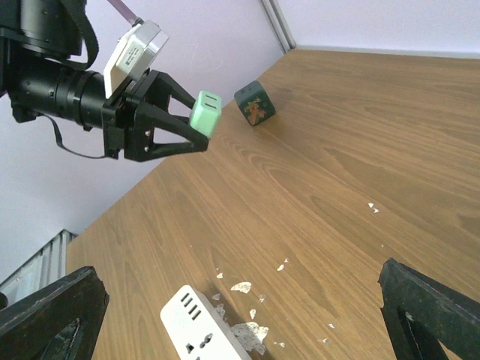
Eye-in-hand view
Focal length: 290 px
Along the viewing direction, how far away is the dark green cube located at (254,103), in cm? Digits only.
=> 53.6
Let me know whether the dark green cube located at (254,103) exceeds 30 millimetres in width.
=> yes
